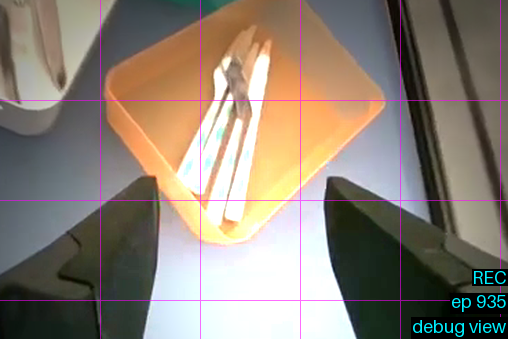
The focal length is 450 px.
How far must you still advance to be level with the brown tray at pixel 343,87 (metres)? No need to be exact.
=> 0.40 m
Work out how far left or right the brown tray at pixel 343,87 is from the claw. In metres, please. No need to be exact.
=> 0.15 m right
